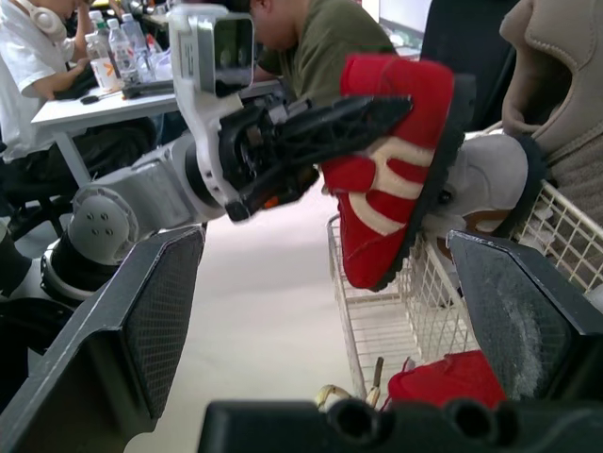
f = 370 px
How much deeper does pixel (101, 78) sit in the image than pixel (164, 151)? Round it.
90 centimetres

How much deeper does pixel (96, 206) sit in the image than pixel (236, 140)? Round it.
4 centimetres

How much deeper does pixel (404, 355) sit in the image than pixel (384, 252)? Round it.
9 centimetres

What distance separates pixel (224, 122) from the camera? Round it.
21 centimetres

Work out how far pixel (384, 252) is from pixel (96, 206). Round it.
19 centimetres

